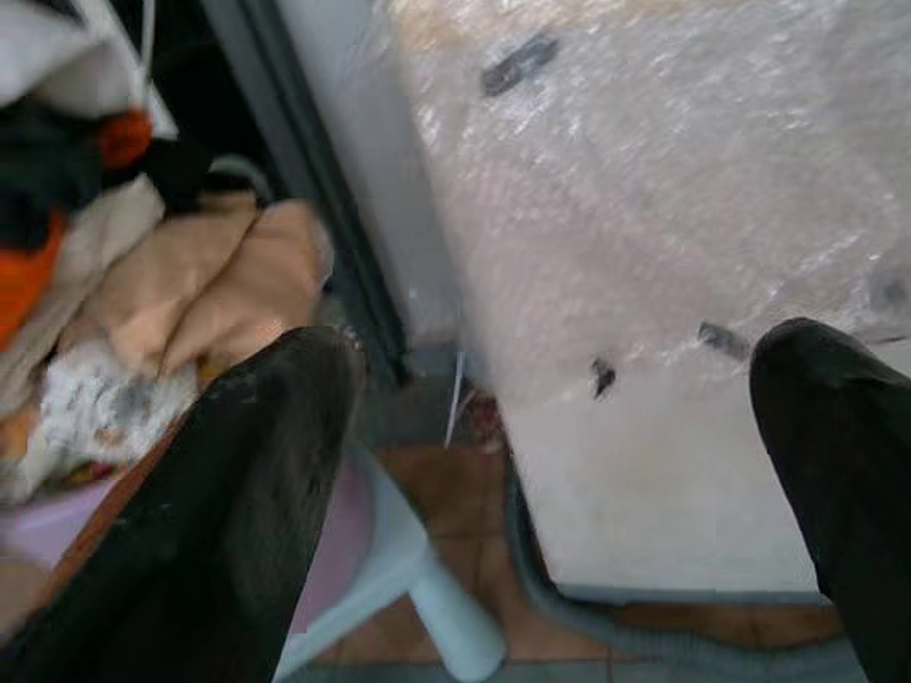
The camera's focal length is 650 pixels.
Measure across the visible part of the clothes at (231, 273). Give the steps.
Real span ≈ 18.4 cm
Edges: (107, 339), (322, 227)
Span in the image = sqrt((322 - 107)^2 + (339 - 227)^2) = 242 px
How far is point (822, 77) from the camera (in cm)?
35.3
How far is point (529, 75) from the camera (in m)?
0.374
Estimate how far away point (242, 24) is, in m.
0.791
